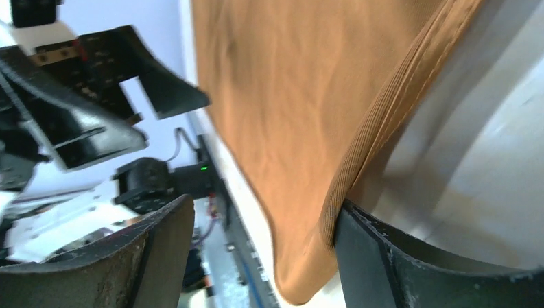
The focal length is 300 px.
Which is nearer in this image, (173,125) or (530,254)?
(530,254)

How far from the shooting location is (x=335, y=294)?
0.658 feet

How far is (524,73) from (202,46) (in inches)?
17.39

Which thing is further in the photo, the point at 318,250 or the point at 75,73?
the point at 75,73

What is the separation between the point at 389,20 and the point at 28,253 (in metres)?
0.589

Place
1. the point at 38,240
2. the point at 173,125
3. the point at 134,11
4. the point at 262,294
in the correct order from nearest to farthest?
the point at 262,294
the point at 38,240
the point at 134,11
the point at 173,125

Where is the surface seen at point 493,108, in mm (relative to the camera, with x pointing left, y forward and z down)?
(-66, 89, -14)

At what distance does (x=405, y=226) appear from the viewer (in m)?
0.130

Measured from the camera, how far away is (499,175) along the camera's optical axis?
90 millimetres

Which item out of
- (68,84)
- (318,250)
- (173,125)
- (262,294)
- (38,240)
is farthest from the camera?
(173,125)

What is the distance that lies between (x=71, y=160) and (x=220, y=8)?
22.2 cm

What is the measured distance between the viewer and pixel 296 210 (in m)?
0.233

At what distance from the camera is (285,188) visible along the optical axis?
25.0 centimetres

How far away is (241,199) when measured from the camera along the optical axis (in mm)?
395

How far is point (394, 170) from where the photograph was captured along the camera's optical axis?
0.131 m

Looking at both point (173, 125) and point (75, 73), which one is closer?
point (75, 73)

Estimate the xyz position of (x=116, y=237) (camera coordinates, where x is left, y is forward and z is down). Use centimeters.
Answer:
(4.8, 9.1, 2.6)

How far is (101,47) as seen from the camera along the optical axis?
286 millimetres

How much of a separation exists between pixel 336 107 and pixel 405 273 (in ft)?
0.357

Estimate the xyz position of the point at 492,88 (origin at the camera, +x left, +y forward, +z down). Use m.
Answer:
(-0.066, 0.088, -0.020)

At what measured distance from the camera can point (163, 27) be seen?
2.077 ft

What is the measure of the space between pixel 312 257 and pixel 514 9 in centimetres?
13.6

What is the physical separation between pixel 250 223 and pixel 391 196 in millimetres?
264
